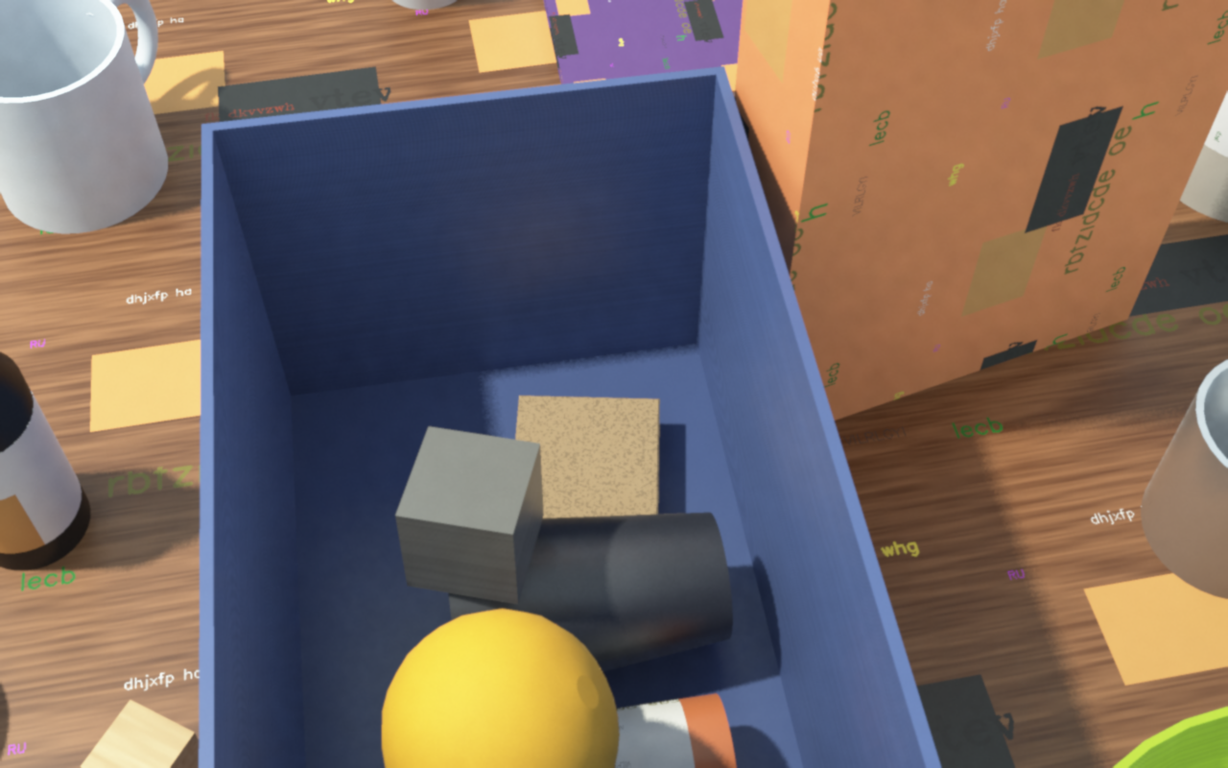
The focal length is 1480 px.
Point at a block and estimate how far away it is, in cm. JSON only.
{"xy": [471, 515], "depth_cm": 51.4}
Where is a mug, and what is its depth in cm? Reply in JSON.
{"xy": [82, 127], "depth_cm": 70.4}
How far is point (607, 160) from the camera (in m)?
0.599
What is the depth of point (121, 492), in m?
0.659
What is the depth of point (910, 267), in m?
0.609
